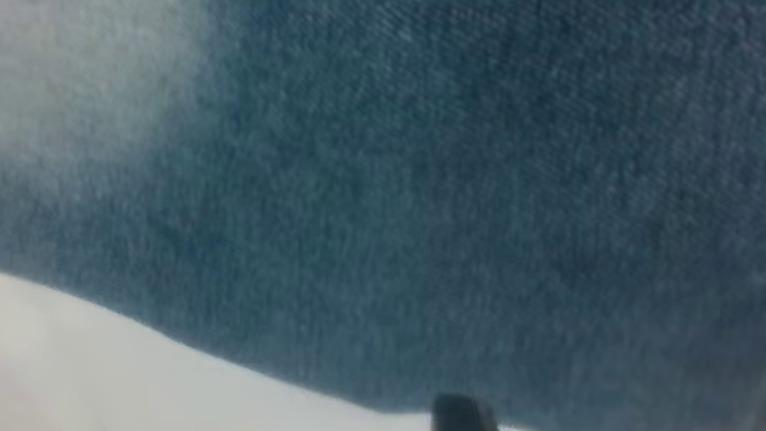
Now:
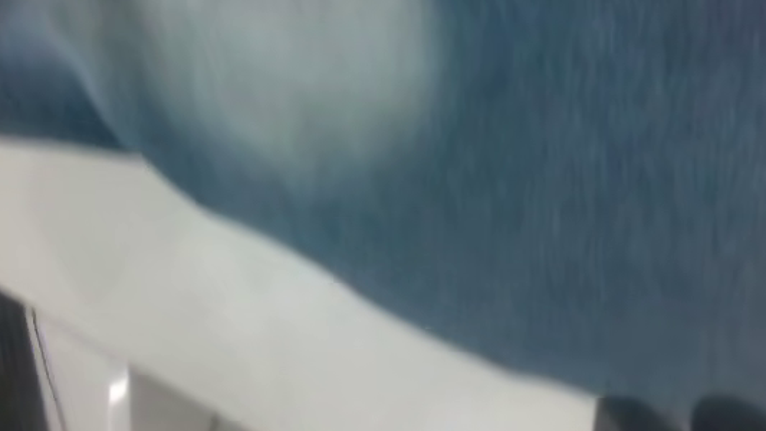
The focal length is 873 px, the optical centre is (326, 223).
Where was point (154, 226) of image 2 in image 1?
out of view
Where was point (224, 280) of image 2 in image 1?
[32, 324]
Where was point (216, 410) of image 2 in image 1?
out of view
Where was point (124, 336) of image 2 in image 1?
out of view
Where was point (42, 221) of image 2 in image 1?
out of view
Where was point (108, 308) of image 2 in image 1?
out of view
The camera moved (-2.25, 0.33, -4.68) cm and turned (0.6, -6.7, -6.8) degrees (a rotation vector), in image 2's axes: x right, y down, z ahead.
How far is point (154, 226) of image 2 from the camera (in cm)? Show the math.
Match in image 1: out of view, so can't triangulate
Depth ≈ 33.2 cm
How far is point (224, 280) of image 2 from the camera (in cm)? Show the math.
Match in image 1: (32, 324)
Lens distortion: small
Corrected for the turn = (32, 324) rotated by (-0.6, 6.7, 6.8) degrees = (131, 301)
Shift in x = 131 - 224 = -93 px
Pixels from centre = 131 - 326 = -195 px
Depth = (focal length · move right - pixels from centre · move ahead) / shift = (873 · (-2.25) - (-195) · (-4.68)) / (-93) = (-1964.25 - 912.6) / (-93) = -2876.85 / (-93) = 30.9 cm
